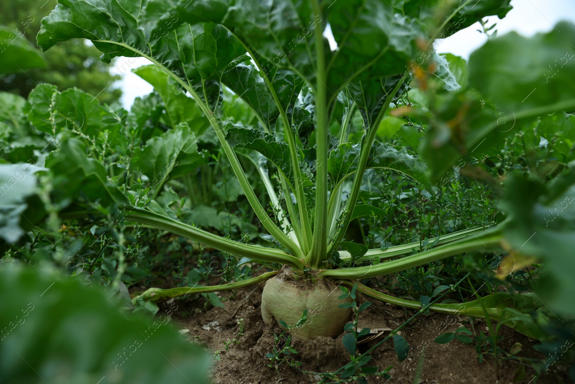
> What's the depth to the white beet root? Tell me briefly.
I'd say 19.8 inches.
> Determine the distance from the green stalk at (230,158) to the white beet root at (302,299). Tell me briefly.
That's roughly 8.3 inches.
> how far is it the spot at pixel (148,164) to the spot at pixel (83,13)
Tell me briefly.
Around 11.4 inches.
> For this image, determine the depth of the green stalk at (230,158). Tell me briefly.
22.1 inches, roughly.
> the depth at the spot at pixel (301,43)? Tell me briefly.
15.0 inches.
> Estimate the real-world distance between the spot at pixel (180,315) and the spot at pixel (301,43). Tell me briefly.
The distance is about 16.9 inches.
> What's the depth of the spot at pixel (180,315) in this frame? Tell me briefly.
The depth is 24.0 inches.
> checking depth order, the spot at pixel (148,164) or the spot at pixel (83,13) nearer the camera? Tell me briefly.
Should be the spot at pixel (83,13).
